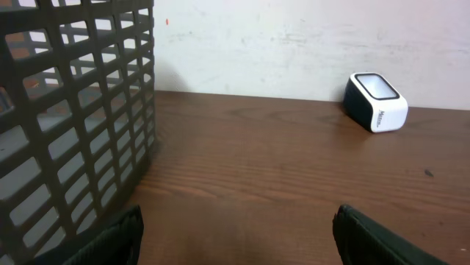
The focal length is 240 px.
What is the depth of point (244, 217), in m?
0.296
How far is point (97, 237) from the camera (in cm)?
6.8
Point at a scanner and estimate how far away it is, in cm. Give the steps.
Pixel: (376, 102)
Edges: (348, 78), (398, 129)
Size in the image = sqrt((398 - 348)^2 + (129 - 78)^2) = 71 px
Physical size ≈ 14.4 cm
Depth = focal length * physical size / size in the image = 240 * 14.4 / 71 = 48.7 cm
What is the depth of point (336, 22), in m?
0.517
